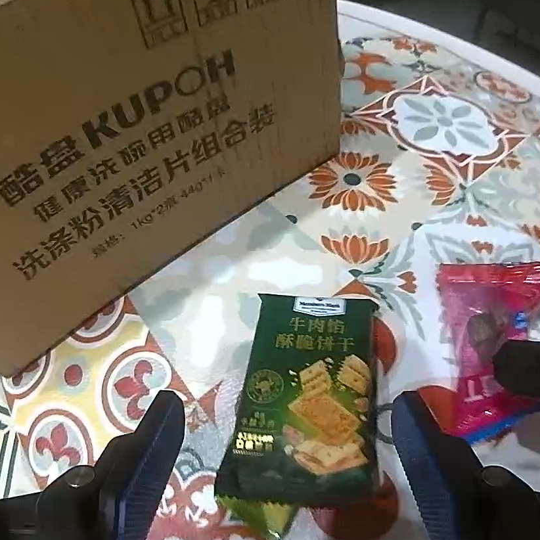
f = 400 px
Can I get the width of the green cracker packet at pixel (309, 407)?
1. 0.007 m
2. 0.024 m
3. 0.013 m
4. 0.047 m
4

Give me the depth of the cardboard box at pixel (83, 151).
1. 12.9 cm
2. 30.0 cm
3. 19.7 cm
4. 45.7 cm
1

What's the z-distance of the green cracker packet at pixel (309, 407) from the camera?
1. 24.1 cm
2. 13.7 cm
2

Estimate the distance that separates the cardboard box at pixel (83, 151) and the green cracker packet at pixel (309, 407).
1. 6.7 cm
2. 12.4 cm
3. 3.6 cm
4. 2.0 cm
2

